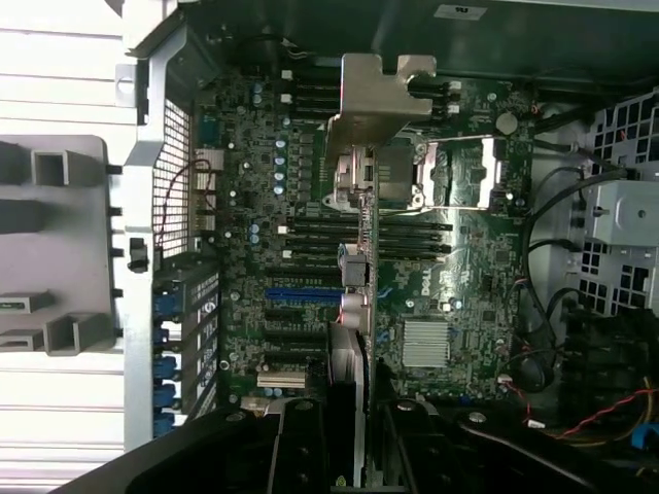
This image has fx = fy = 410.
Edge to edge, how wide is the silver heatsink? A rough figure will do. 4 cm.
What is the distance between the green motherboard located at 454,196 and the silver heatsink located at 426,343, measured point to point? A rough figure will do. 14 cm.
